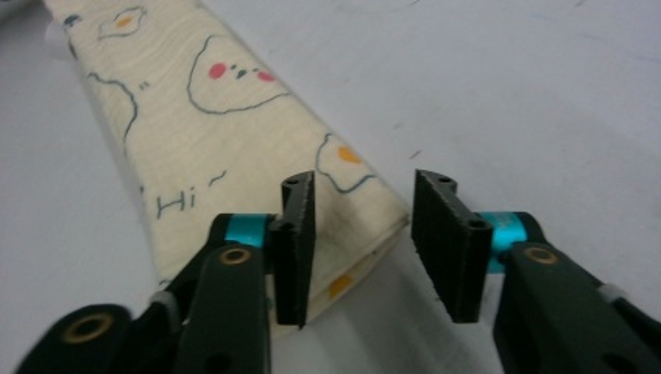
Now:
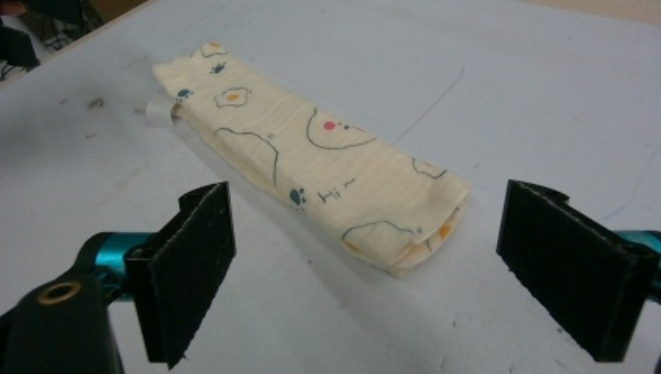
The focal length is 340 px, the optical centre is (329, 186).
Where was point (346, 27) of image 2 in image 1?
out of view
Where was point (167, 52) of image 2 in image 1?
out of view
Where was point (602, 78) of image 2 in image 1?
out of view
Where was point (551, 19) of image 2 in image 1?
out of view
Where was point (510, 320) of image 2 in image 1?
[616, 242]
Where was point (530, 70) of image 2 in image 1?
out of view
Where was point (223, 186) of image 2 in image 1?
on the gripper
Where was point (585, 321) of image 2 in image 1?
on the gripper
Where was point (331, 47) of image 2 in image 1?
out of view
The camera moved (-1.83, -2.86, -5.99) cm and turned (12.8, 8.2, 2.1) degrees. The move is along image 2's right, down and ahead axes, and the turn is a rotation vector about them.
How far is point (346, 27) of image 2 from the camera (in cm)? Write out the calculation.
Same point in image 1: out of view, so can't triangulate
Estimated depth: about 34.5 cm
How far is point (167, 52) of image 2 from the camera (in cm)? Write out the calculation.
Same point in image 1: out of view, so can't triangulate
Estimated depth: about 39.5 cm
